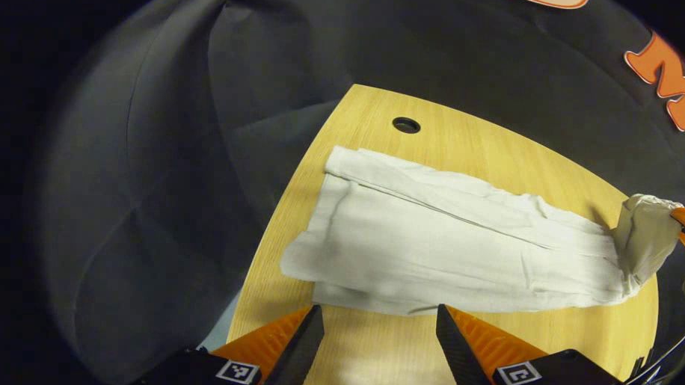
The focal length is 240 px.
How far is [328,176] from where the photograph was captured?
0.324 meters

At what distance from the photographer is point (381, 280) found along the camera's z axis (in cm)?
23.2

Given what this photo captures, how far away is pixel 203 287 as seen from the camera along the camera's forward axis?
0.486 metres

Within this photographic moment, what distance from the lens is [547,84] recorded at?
1.035 ft

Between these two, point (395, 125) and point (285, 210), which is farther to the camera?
point (395, 125)

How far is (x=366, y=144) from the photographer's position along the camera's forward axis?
0.387 metres

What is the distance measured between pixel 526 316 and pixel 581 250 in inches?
8.13

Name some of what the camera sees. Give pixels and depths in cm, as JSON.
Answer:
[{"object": "trousers", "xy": [456, 250], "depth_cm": 25.7}]

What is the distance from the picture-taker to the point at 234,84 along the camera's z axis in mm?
335

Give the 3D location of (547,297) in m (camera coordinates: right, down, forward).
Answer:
(0.279, 0.160, 0.206)

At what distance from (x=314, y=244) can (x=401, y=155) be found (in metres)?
0.220

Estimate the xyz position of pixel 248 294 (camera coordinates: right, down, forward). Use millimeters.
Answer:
(-105, 119, 221)

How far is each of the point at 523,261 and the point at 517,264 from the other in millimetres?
14

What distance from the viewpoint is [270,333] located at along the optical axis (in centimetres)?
10.3

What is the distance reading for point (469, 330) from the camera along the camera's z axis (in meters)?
0.094

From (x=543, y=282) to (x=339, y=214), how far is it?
0.306m

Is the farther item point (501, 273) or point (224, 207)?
point (224, 207)

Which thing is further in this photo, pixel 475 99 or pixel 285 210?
pixel 475 99
